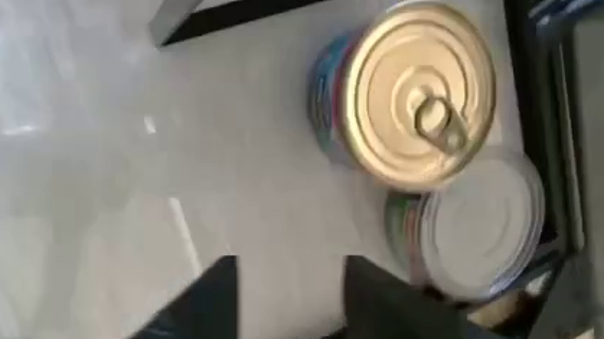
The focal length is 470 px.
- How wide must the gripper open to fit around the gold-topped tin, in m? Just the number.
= 0.083
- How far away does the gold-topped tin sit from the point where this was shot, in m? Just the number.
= 0.222
